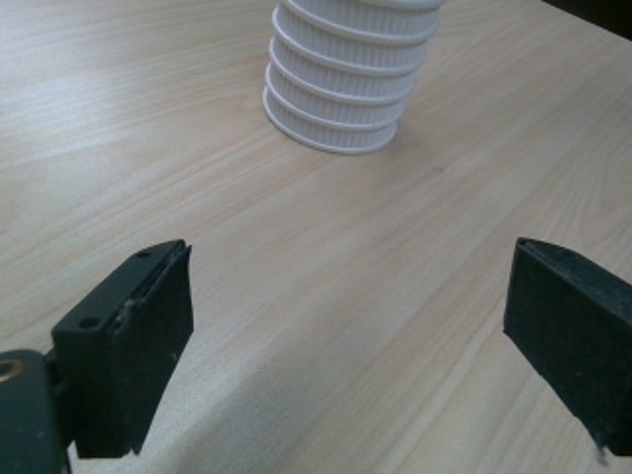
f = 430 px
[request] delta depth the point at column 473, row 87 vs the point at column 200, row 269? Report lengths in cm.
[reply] 14.6
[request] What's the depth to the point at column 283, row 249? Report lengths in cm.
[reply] 17.7
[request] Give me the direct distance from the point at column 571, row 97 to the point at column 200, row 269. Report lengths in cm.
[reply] 32.0
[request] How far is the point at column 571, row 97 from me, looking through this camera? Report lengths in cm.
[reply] 33.4
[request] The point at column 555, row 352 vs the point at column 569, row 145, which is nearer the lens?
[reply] point at column 555, row 352
